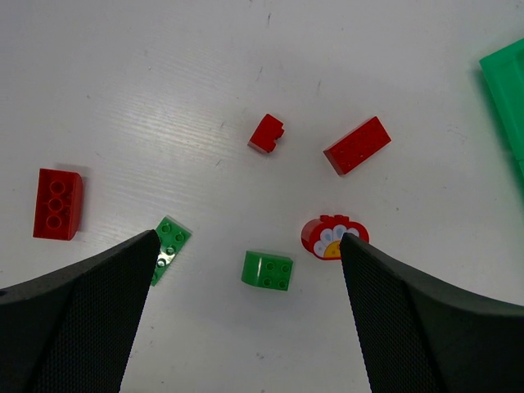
[request] How much length does the green brick have? Roughly is fine.
[reply] 49 mm
[request] Verify: width of the green brick > 81 mm? Answer yes or no.
[reply] No
[request] How far off is the green brick from whoever took this picture? Roughly is fine.
[reply] 323 mm
[request] Tell me the distance between the camera and the green plate. Roughly is fine.
[reply] 322 mm
